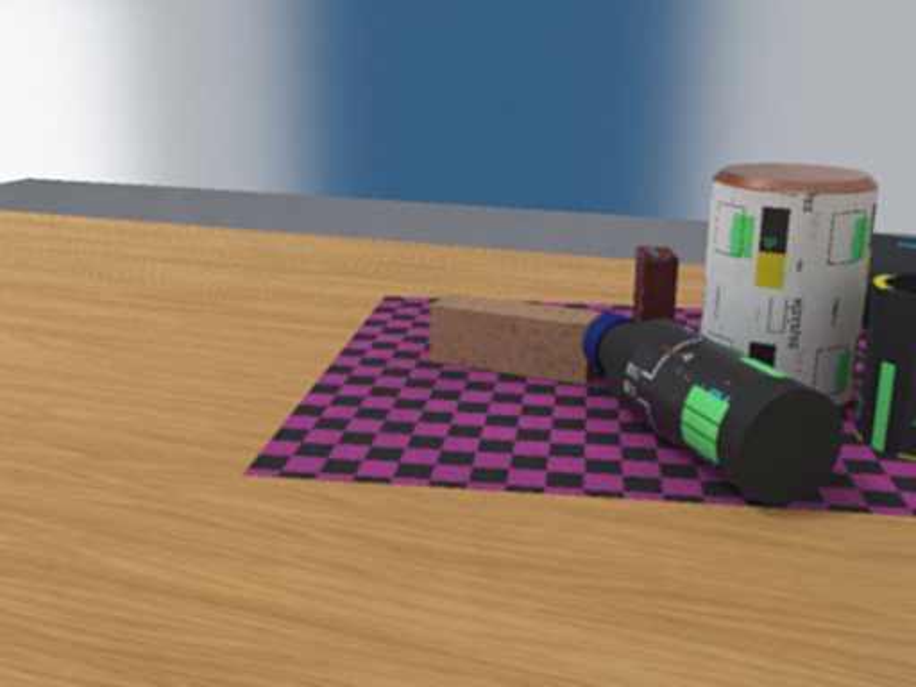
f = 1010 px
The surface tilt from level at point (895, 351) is 90°.
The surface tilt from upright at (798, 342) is 0°.
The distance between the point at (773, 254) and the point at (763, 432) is 4 inches.
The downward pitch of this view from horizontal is 17°.
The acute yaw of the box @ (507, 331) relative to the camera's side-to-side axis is 25°.
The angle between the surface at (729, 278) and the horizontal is 90°.
